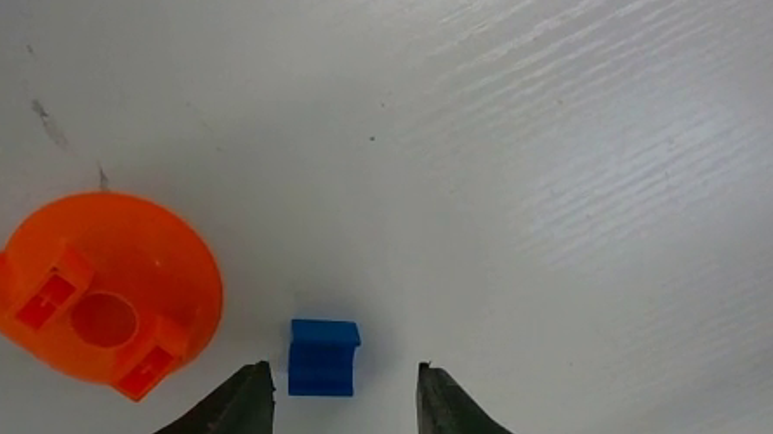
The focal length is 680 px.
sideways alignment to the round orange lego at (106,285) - Left by 48 mm
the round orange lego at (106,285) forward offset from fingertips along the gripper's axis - 10 mm
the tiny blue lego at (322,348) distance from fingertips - 11 mm
